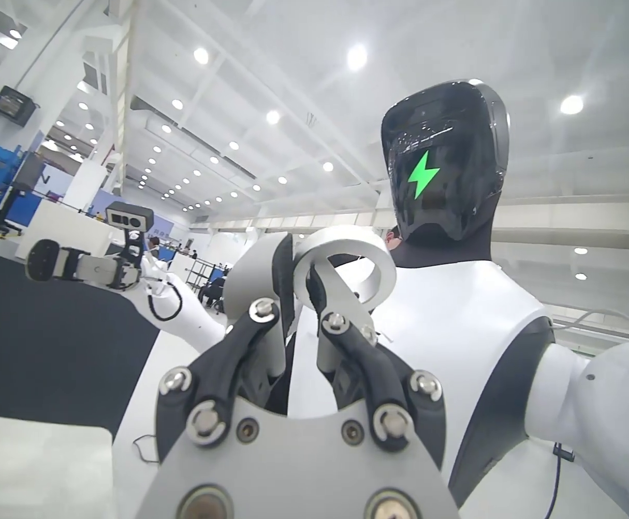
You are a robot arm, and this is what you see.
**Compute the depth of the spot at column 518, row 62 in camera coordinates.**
around 12.0 ft

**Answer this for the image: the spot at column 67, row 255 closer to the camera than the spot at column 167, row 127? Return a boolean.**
true

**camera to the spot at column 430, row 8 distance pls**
around 11.0 ft

